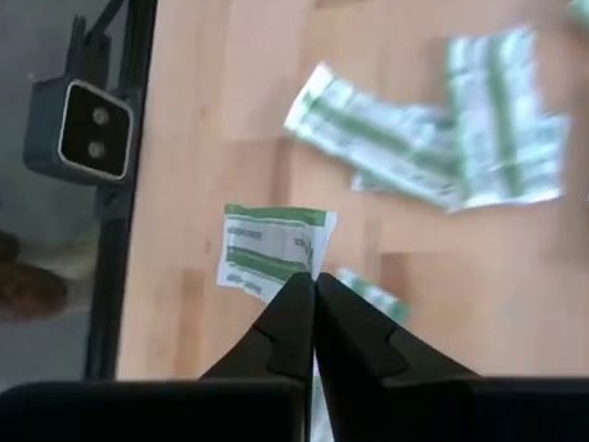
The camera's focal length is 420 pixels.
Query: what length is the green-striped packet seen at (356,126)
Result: approximately 79 millimetres
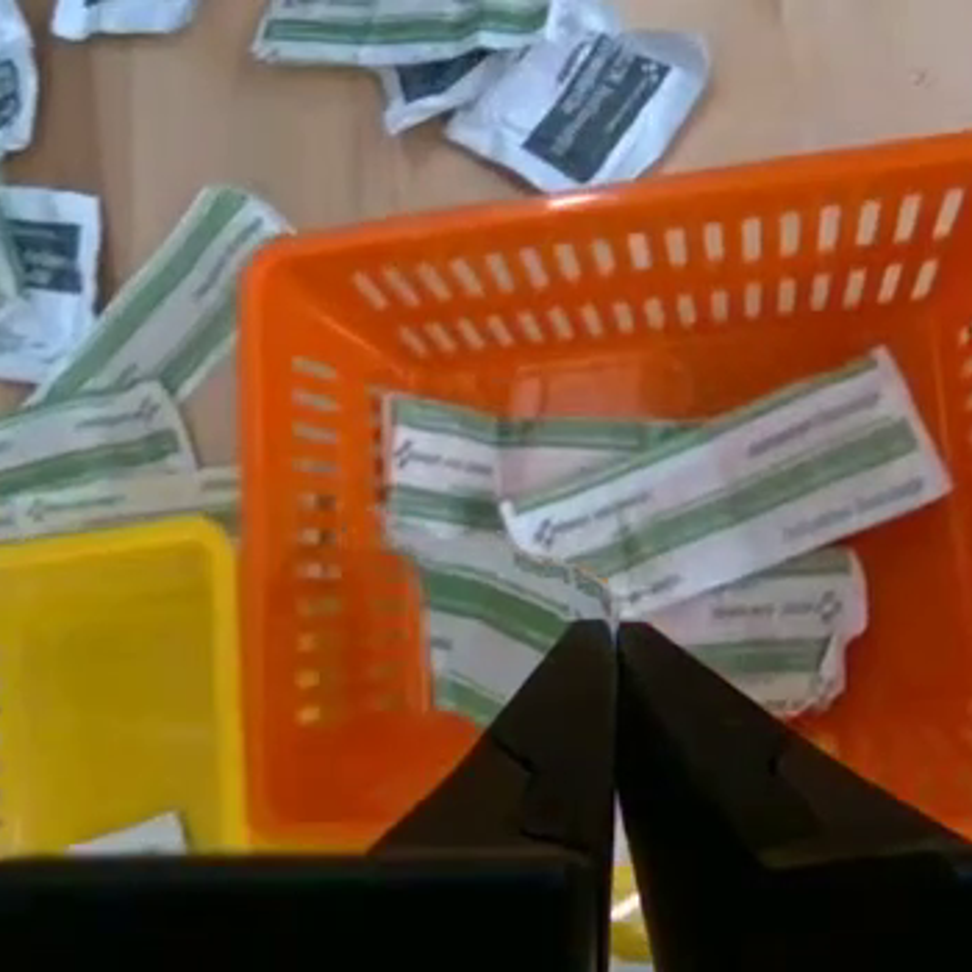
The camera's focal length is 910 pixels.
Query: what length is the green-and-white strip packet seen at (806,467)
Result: approximately 78 millimetres
